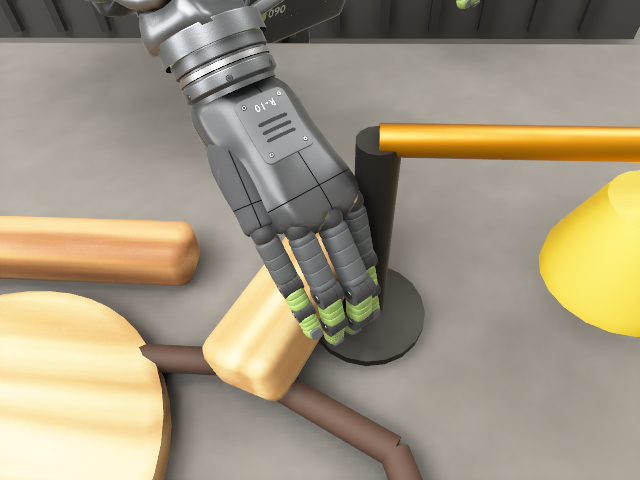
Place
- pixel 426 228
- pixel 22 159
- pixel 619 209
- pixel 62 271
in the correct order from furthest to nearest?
1. pixel 22 159
2. pixel 426 228
3. pixel 62 271
4. pixel 619 209

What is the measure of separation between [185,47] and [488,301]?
32.0 centimetres

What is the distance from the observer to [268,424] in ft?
1.177

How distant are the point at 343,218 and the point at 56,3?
60.14 inches

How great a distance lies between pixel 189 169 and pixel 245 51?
0.312m

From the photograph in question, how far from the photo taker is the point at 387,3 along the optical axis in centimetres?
132.3

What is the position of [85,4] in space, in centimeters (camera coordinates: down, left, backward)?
(-69.9, 69.6, -141.2)

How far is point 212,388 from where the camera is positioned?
0.379 m

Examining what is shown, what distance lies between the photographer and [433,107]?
2.041ft

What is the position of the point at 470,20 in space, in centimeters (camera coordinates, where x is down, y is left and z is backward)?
(-63.0, -43.2, -136.6)

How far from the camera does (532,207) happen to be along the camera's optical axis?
49.8 cm

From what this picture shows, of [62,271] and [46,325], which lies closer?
[46,325]

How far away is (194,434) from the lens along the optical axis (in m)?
0.356

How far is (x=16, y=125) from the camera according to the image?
0.627 m

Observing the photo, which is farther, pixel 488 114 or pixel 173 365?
pixel 488 114

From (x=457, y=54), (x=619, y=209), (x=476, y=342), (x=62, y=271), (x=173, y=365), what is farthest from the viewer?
(x=457, y=54)

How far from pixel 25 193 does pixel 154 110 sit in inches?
7.59

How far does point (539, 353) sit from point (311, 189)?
0.817 ft

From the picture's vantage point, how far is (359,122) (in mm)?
606

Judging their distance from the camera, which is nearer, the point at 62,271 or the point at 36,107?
the point at 62,271

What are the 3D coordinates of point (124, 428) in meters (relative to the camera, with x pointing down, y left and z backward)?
(0.132, 0.137, -0.332)

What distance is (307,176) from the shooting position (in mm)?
276
